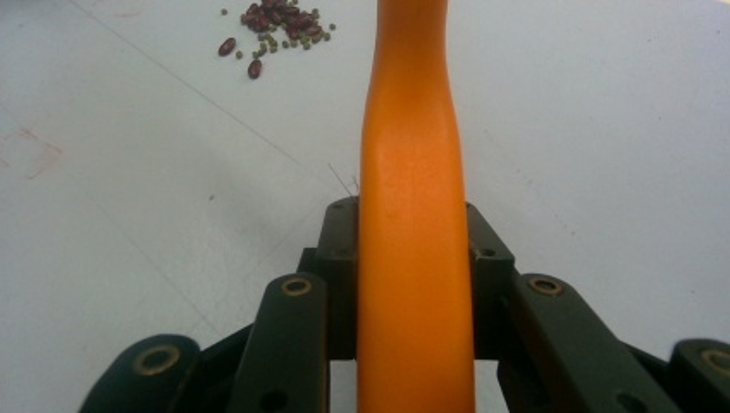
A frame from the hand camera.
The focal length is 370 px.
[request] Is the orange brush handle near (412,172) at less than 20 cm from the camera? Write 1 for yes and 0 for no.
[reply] 1
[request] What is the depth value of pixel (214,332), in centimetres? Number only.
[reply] 17.2
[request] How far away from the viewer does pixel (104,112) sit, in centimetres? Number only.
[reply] 24.5
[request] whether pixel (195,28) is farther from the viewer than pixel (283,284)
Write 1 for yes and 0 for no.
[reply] 1
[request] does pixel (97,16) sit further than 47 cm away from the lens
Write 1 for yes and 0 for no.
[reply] 0
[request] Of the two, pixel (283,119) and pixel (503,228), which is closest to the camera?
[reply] pixel (503,228)
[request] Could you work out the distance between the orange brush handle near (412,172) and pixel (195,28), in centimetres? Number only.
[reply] 27.8
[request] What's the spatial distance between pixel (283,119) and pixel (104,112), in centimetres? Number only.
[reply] 12.1
